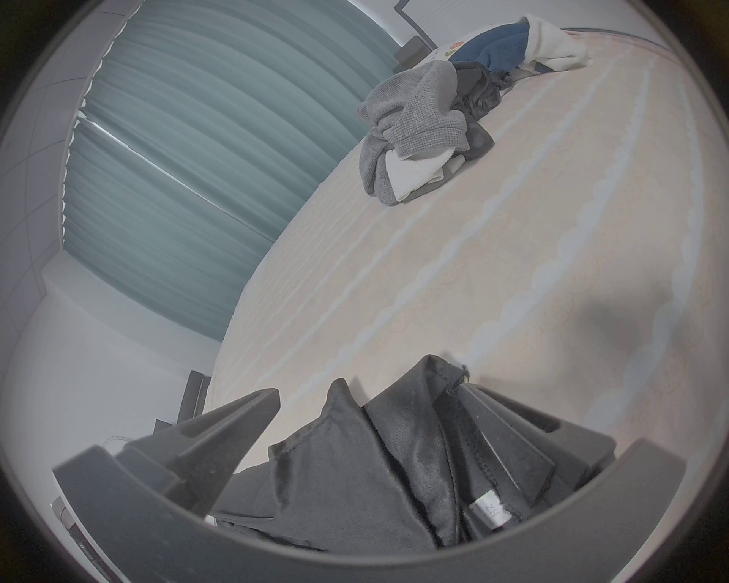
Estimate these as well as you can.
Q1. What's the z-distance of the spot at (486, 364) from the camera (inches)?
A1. Roughly 4.0 inches from the viewpoint.

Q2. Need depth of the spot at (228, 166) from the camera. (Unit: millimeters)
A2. 1114 millimeters or so.

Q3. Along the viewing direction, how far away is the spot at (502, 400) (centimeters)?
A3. Estimated at 6.5 centimeters.

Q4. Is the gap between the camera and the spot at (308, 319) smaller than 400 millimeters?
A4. yes

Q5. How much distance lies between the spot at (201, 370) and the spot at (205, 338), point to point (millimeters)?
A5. Looks like 474 millimeters.

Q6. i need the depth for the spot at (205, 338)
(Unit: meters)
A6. Close to 2.112 meters.

